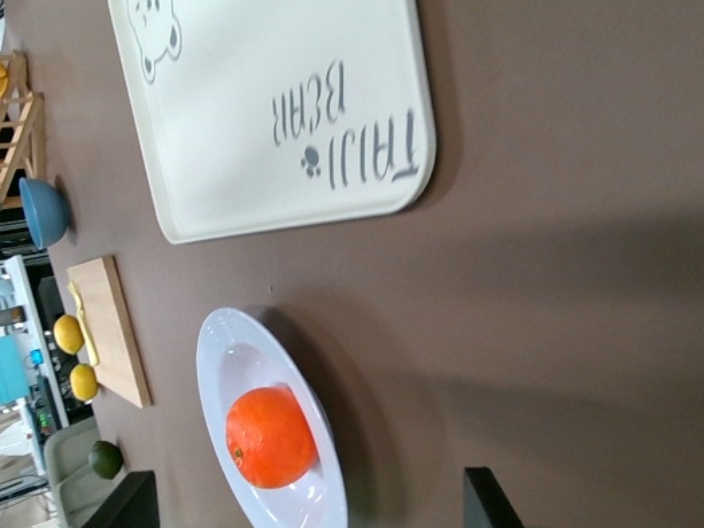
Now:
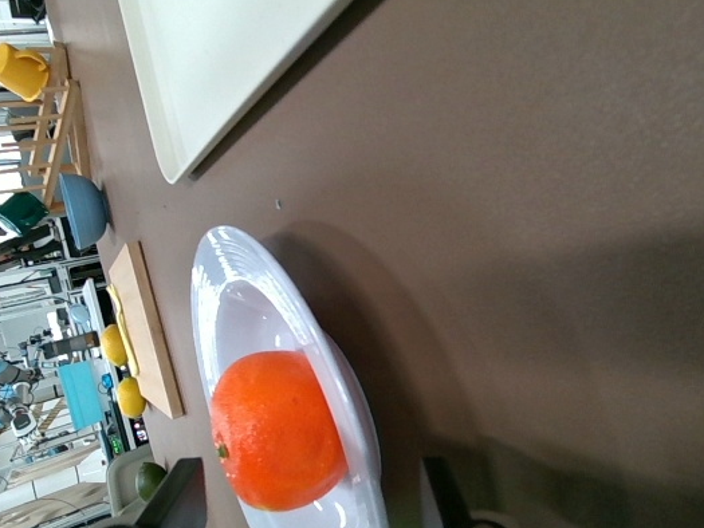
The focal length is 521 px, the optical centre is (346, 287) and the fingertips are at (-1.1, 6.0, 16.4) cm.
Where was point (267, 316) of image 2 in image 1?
[261, 363]
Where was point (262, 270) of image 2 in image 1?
[262, 340]
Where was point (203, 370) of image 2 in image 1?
[201, 388]
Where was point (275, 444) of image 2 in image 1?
[275, 449]
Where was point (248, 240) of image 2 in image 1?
[254, 322]
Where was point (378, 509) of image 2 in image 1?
[343, 489]
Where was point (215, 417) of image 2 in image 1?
[232, 431]
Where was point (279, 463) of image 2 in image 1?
[277, 460]
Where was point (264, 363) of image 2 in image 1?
[266, 398]
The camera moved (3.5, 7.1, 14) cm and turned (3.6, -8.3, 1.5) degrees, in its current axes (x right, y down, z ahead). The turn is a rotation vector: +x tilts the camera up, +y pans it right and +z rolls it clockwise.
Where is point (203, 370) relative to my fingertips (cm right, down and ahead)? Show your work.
Match in image 1: (201, 388)
Lens distortion: small
With the camera's turn undone = (201, 388) rotated by (-3.6, 8.3, -1.5) degrees = (281, 422)
Shift in x = 281 − 203 = 78 px
Pixels from centre = 281 − 346 = -65 px
Depth = (focal length × move right − pixels from centre × move ahead) / shift = (521 × 3.5 − (-65) × 14) / 78 = (1823.5 − (-910)) / 78 = 2733.5 / 78 = 35.0 cm
Right of the camera = (x − centre x) × depth / focal length = (203 − 346) × 35.0 / 521 = -9.6 cm
Down from the camera = (y − centre y) × depth / focal length = (370 − 287) × 35.0 / 521 = 5.6 cm
Offset = (right, down, depth) − fingertips = (-9.6, 5.6, 35.0) − (-1.1, 6.0, 16.4) = (-8.5, -0.4, 18.6) cm
Would the fingertips close on that exact spot? no
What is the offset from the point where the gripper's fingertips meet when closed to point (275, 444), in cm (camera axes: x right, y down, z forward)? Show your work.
Match in image 1: (275, 449)
Lens distortion: small
With the camera's turn undone = (275, 449) rotated by (-3.6, 8.3, -1.5) degrees = (355, 485)
Shift in x = 355 − 275 = 80 px
Pixels from centre = 355 − 346 = 9 px
Depth = (focal length × move right − pixels from centre × move ahead) / shift = (521 × 3.5 − 9 × 14) / 80 = (1823.5 − 126) / 80 = 1697.5 / 80 = 21.2 cm
Right of the camera = (x − centre x) × depth / focal length = (275 − 346) × 21.2 / 521 = -2.9 cm
Down from the camera = (y − centre y) × depth / focal length = (444 − 287) × 21.2 / 521 = 6.4 cm
Offset = (right, down, depth) − fingertips = (-2.9, 6.4, 21.2) − (-1.1, 6.0, 16.4) = (-1.8, 0.4, 4.8) cm
Would the fingertips close on that exact spot? no
